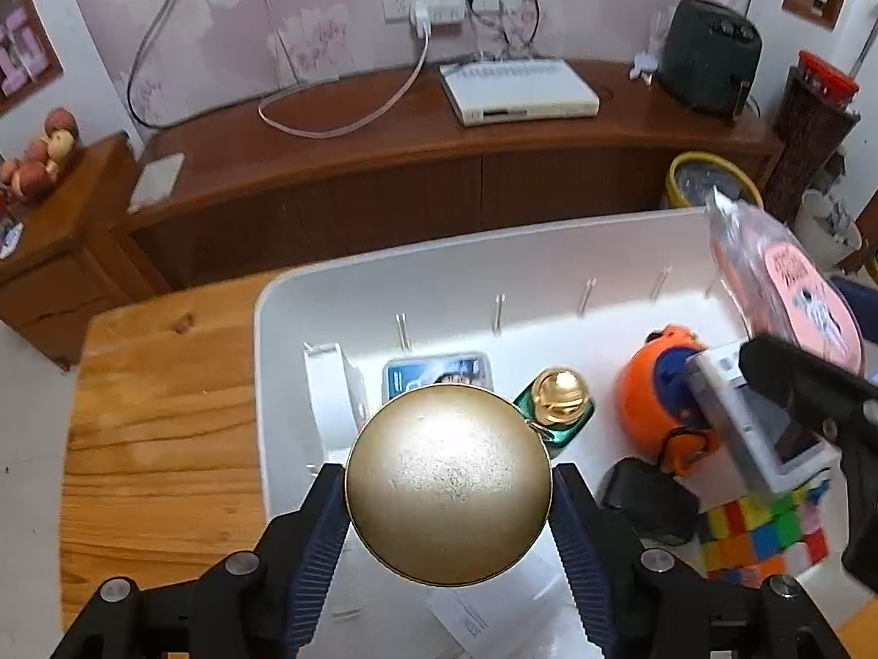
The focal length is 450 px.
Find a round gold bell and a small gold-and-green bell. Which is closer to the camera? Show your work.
Round gold bell: pixel (448, 482), depth ≈ 10.2 cm
Small gold-and-green bell: pixel (559, 401), depth ≈ 21.6 cm
Comparison: 10.2 < 21.6
Answer: round gold bell
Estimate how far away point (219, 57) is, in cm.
84.7
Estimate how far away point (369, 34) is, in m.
0.899
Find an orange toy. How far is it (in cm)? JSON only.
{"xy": [658, 390], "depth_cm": 22.5}
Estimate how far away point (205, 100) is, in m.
0.945
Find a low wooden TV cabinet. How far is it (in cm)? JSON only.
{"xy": [445, 140], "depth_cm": 82.7}
